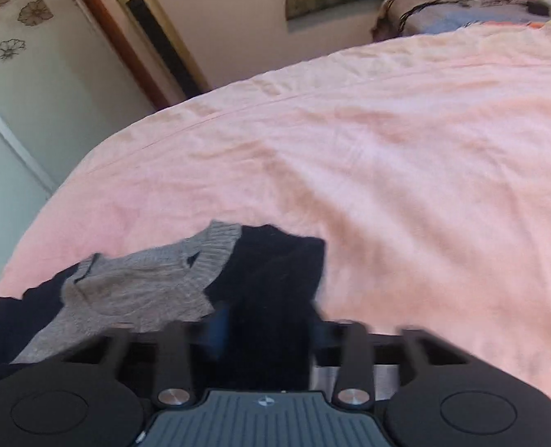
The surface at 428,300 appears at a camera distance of 131 mm.
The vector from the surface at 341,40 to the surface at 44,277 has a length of 1236 mm.
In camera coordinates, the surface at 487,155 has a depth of 172 mm.
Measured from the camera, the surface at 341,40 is 1057 mm away.
